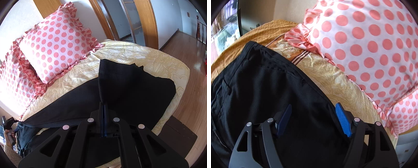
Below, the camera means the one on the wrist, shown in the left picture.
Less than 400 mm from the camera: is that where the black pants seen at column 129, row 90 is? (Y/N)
Y

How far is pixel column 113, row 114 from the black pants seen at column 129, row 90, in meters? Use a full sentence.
The vector from pixel column 113, row 114 to the black pants seen at column 129, row 90 has a length of 0.086 m.

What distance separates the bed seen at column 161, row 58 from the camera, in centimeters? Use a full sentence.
Measured from the camera, the bed seen at column 161, row 58 is 20.6 cm away.

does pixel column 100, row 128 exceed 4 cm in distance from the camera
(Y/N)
Y

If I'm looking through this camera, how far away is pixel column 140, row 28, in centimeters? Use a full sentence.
Pixel column 140, row 28 sits 109.3 cm from the camera.

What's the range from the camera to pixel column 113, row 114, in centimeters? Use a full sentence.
Pixel column 113, row 114 appears at a camera distance of 8.7 cm.

